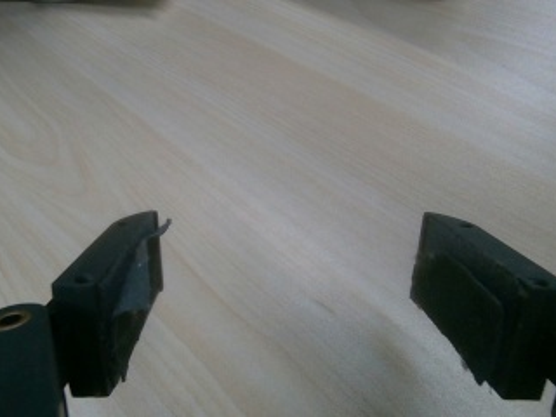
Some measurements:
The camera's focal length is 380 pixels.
- 3D distance between the spot at (x=231, y=108) and the spot at (x=318, y=89): 5 cm.
- distance camera to the spot at (x=278, y=230): 15 cm.
- the spot at (x=238, y=169) camera depth: 17 cm.
- distance from the spot at (x=353, y=153) to the spot at (x=278, y=230): 5 cm.
- nearest pick (the spot at (x=318, y=89), the spot at (x=542, y=310)): The spot at (x=542, y=310).
- the spot at (x=372, y=18)/the spot at (x=353, y=153) farther from lens: The spot at (x=372, y=18).
- the spot at (x=231, y=108) camera depth: 19 cm.
